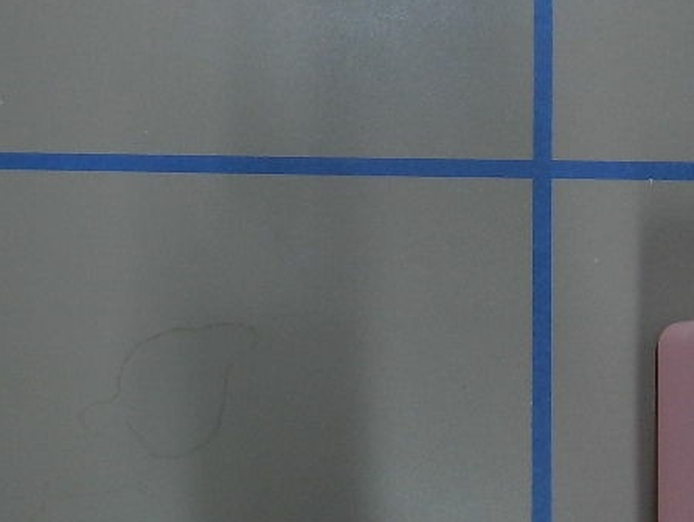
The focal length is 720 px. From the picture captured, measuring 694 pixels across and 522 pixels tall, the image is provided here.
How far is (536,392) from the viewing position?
1.271ft

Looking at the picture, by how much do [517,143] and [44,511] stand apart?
329mm

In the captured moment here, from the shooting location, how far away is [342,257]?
1.299ft

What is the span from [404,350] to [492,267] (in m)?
0.065

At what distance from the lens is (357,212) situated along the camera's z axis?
1.302ft

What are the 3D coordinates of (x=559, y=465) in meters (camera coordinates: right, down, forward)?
(0.111, 0.106, 0.385)

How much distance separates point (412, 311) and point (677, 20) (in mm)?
217

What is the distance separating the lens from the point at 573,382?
387 mm

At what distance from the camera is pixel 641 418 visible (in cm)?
38.4

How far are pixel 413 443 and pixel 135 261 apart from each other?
7.17 inches

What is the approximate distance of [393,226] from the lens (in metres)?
0.395

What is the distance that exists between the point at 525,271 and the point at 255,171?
0.158m

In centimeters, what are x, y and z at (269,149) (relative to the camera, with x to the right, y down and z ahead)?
(-4.4, -6.3, 40.1)

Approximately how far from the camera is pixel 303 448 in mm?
391

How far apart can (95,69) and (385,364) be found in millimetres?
238

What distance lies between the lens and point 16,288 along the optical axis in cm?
40.3

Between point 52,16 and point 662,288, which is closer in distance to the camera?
point 662,288

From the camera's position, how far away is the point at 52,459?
1.303 feet

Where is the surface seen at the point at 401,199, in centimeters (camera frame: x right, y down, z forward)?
(3.0, -3.4, 39.6)
